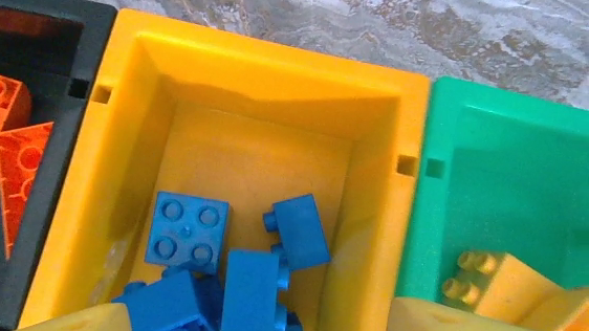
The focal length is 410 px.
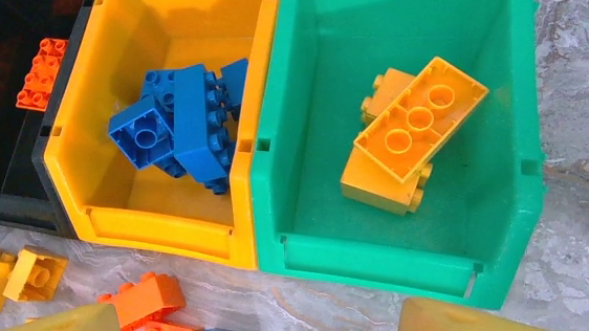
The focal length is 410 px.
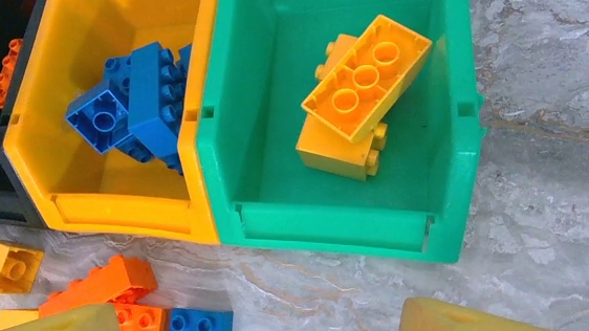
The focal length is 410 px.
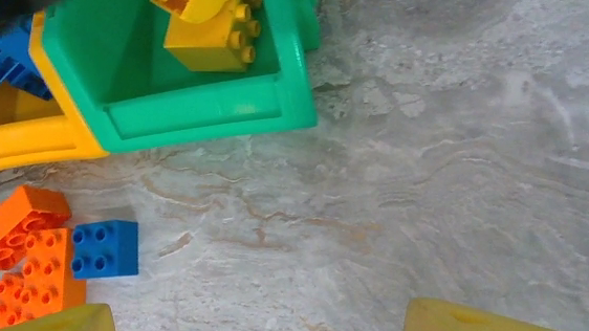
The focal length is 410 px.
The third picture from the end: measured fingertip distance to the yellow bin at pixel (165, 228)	15cm
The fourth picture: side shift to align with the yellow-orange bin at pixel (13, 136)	left: 15cm
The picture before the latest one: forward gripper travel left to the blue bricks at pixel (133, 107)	15cm
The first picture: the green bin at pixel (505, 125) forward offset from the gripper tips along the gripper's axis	7cm
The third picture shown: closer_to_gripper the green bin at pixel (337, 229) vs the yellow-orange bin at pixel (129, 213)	the green bin
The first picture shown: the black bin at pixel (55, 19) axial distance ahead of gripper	10cm
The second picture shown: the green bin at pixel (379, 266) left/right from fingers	right: 6cm
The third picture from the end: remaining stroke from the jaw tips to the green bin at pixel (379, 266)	9cm
